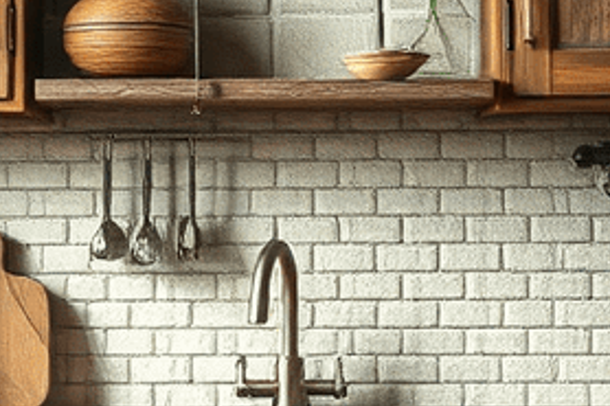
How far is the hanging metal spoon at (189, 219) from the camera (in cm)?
394.3
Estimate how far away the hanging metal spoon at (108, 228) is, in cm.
392.4
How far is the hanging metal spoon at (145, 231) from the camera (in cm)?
395.9
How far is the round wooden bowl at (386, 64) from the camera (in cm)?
367.4
